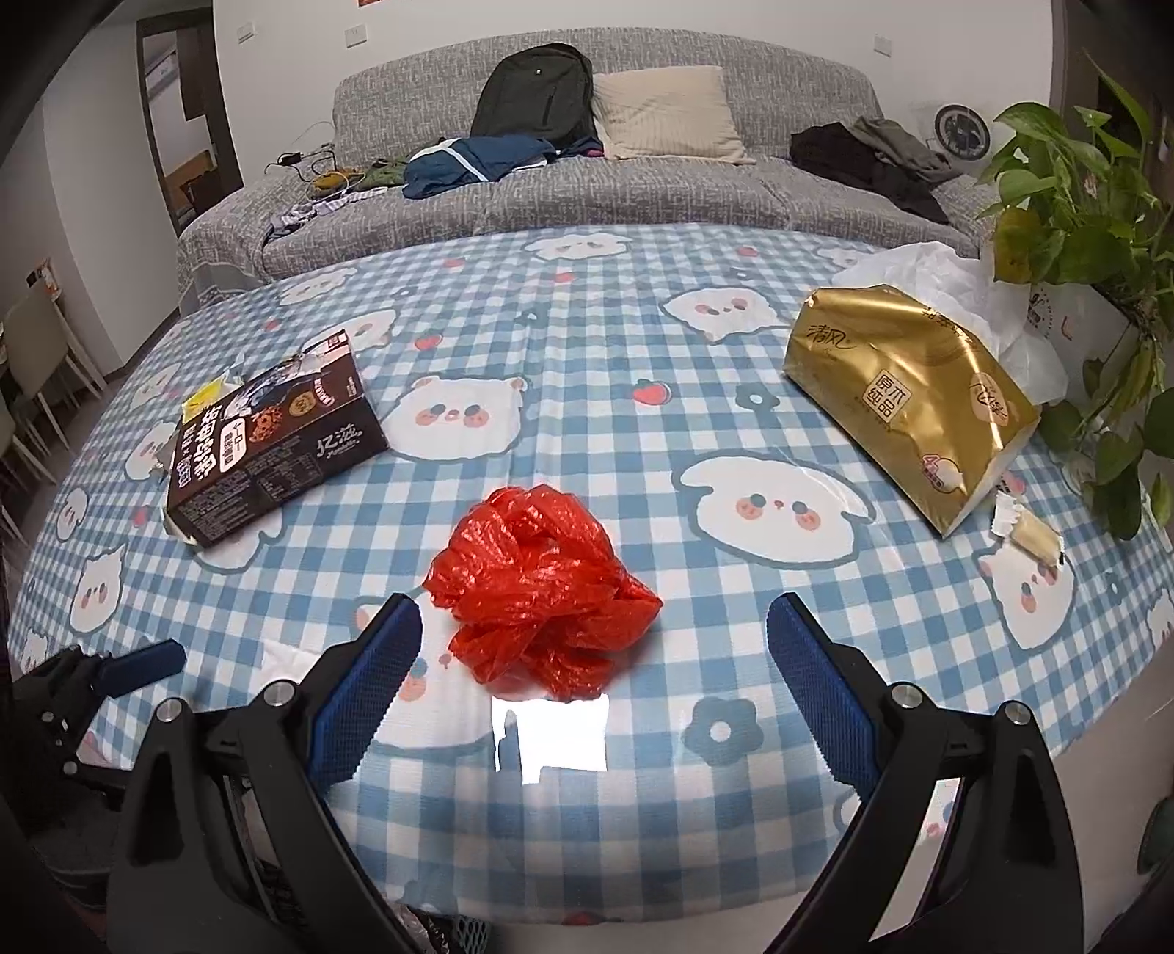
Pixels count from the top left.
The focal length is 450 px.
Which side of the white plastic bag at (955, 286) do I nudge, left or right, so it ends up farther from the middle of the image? Left.
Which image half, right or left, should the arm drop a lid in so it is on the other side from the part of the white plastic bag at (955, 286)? Left.
